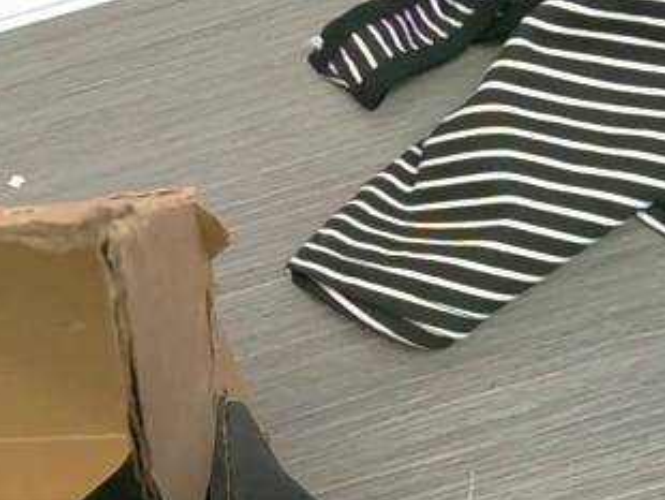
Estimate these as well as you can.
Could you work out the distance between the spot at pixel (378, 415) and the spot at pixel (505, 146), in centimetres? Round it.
12 centimetres.
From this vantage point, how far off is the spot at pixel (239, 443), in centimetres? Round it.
12 centimetres.
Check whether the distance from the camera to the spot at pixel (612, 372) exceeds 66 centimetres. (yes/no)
No.
